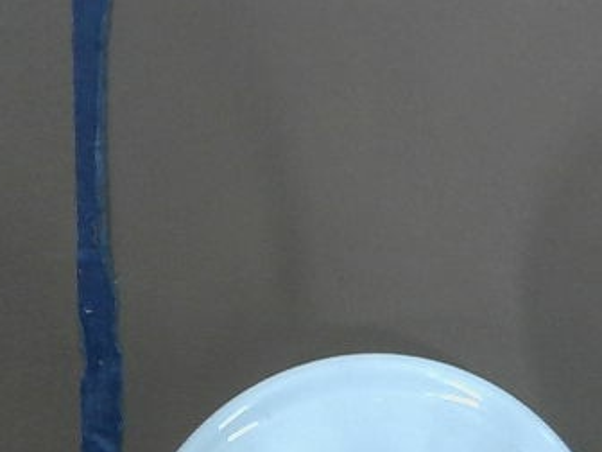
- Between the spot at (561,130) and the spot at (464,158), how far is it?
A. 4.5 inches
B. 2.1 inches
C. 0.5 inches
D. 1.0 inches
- D
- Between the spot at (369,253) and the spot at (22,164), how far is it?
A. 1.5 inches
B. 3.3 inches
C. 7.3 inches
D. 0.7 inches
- B
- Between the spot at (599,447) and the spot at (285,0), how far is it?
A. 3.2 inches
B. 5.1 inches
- B
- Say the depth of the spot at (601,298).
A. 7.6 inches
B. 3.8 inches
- A
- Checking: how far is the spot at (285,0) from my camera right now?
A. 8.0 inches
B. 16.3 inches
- A
